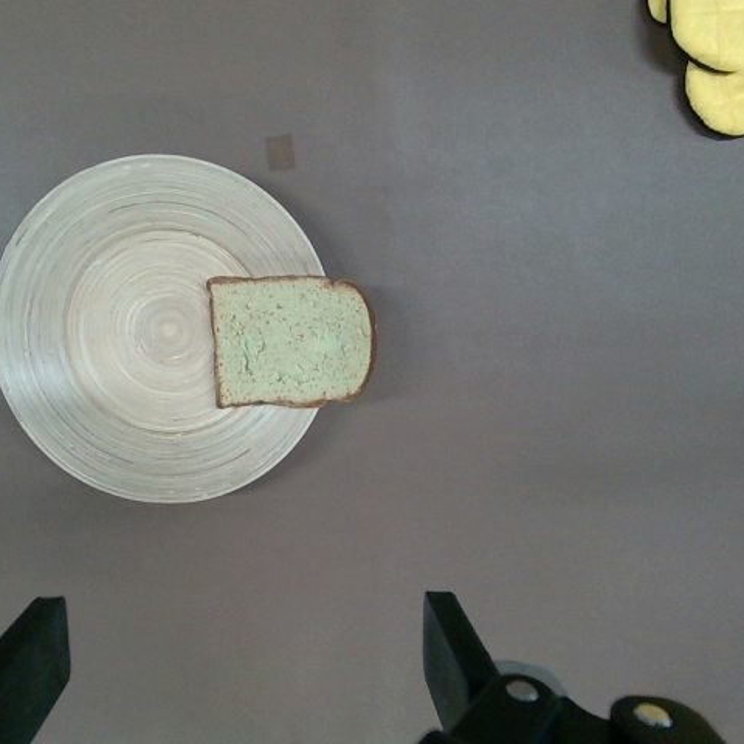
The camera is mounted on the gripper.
[request] Does the gripper move away from the plate located at column 101, row 337 when it travels right?
[reply] Yes.
[request] Is your hand currently to the left of the bread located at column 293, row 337?
[reply] Yes.
[request] gripper goes 70 centimetres forward, fingertips short of the plate located at column 101, row 337?
[reply] No.
[request] Does 48 centimetres of forward motion overshoot the bread, in terms of where the gripper's fingertips end up?
[reply] Yes.
